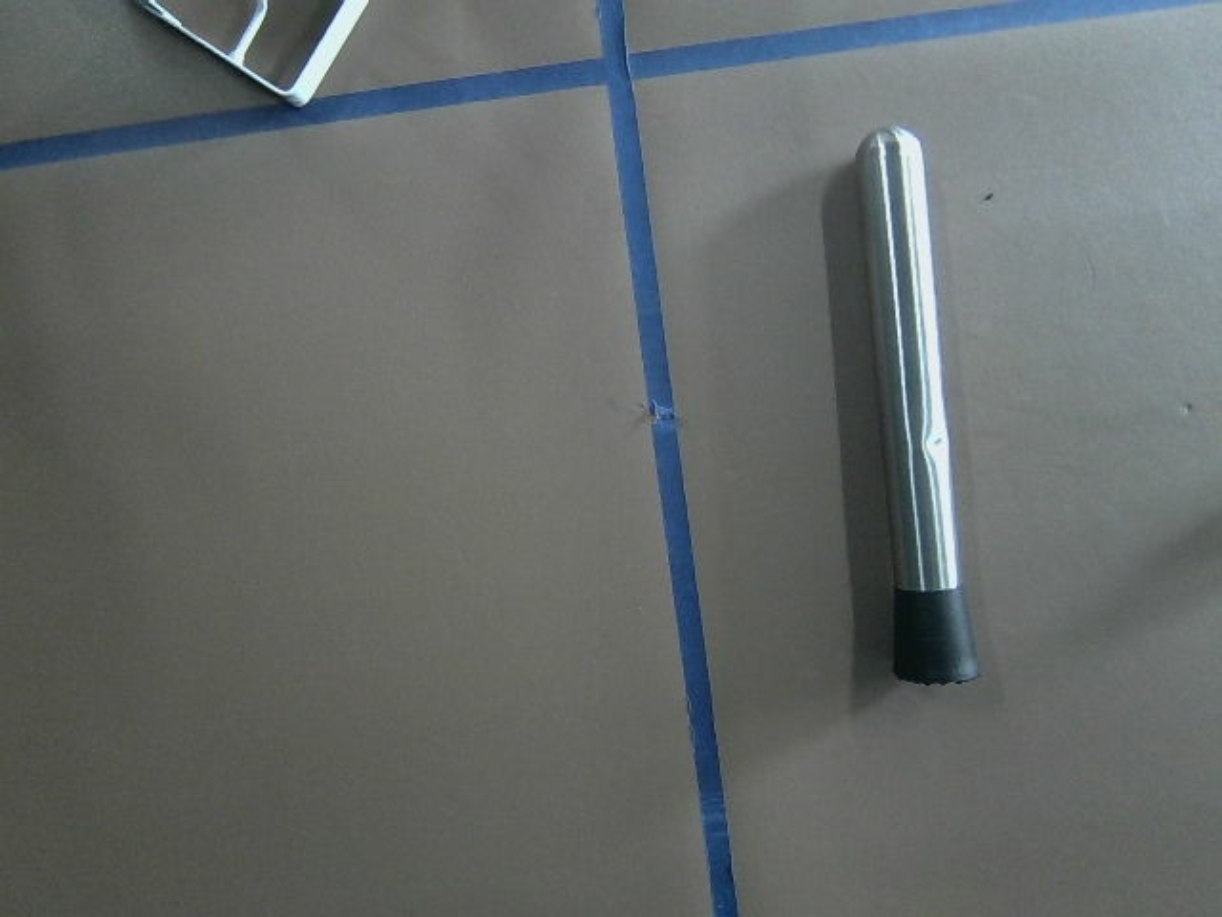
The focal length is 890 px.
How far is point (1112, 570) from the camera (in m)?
0.35
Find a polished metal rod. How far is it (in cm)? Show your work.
Pixel: (936, 648)
Opposite edges: (879, 131), (938, 682)
Apparent size = √((938 - 879)² + (682 - 131)²) = 554 px
True size ≈ 20.7 cm
Distance from the camera = focal length · true size / apparent size = 890 · 20.7 / 554 = 33.3 cm
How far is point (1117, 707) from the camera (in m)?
0.36
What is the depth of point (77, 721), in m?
0.36
